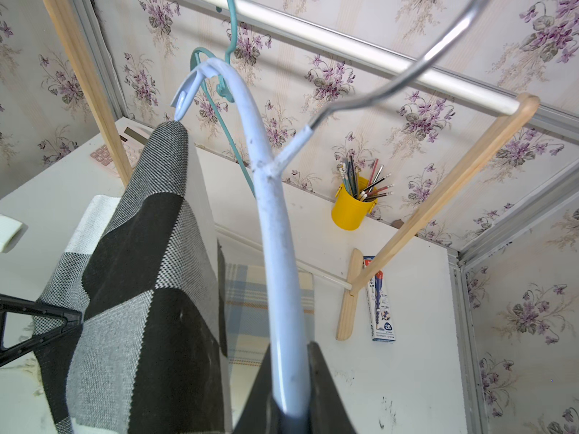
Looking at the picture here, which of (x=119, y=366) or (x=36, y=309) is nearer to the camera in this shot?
(x=119, y=366)

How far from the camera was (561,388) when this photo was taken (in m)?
0.439

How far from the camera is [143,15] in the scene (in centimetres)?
60.6

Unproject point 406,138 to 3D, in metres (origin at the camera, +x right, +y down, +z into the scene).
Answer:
(0.290, -0.181, 0.602)

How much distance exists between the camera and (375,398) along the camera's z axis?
47.3 cm

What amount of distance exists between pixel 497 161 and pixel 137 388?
74.3 centimetres

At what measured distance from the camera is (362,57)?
0.907ft

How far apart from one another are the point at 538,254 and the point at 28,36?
49.26 inches

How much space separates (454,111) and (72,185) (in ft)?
3.023

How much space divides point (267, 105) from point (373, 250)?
0.473 metres

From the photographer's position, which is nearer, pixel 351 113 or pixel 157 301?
pixel 157 301

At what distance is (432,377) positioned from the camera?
1.691ft

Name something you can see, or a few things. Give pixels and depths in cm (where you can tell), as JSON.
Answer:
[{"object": "pencil box", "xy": [379, 300], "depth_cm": 57.9}, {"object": "pale blue hanger", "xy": [270, 225]}]

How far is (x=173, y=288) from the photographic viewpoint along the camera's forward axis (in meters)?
0.157

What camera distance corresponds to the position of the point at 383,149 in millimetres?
636

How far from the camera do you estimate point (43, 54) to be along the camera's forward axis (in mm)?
581

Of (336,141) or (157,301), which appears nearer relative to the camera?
(157,301)

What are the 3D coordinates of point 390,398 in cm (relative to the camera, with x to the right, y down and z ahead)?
(19.8, 33.2, 47.8)
